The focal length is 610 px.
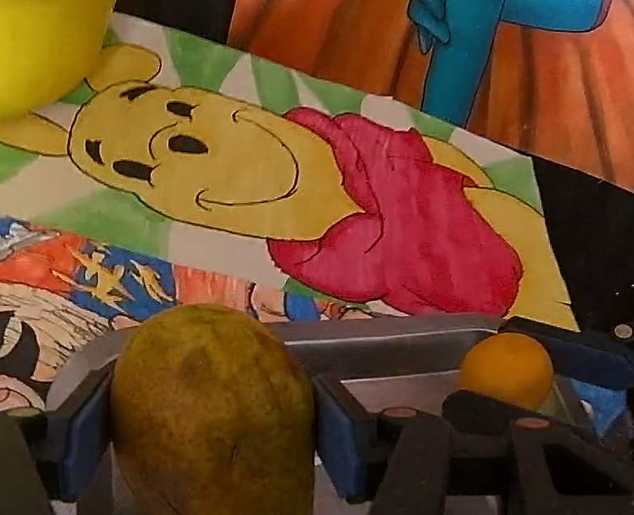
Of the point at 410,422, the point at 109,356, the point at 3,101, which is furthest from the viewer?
the point at 3,101

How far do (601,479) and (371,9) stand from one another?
0.62 m

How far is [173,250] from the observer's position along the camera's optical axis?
0.26m

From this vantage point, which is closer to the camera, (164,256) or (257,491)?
(257,491)

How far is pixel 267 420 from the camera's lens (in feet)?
0.39

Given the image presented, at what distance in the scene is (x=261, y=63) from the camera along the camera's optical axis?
0.43 m

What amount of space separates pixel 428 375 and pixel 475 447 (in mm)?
148

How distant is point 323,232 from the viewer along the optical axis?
0.31 m

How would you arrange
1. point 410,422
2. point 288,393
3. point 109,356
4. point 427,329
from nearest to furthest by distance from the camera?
point 410,422 < point 288,393 < point 109,356 < point 427,329

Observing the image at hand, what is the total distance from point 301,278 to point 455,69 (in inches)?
18.98

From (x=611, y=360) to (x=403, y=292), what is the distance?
0.12 metres

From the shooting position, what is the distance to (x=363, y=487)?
4.00 inches

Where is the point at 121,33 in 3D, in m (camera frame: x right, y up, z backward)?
(-0.139, 0.165, -0.405)

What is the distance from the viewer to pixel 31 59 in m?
0.26

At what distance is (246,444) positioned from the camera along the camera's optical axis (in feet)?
0.38

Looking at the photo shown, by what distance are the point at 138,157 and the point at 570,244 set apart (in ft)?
2.26

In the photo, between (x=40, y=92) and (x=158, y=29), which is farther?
(x=158, y=29)

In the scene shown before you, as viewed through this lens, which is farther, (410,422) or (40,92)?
(40,92)

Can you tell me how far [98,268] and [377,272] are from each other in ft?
0.45

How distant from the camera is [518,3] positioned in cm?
61.3

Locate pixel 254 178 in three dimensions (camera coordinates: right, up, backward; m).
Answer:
(-0.034, 0.044, -0.335)

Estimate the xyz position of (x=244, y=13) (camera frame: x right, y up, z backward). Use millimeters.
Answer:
(-74, 273, -635)

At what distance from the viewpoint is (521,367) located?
194mm
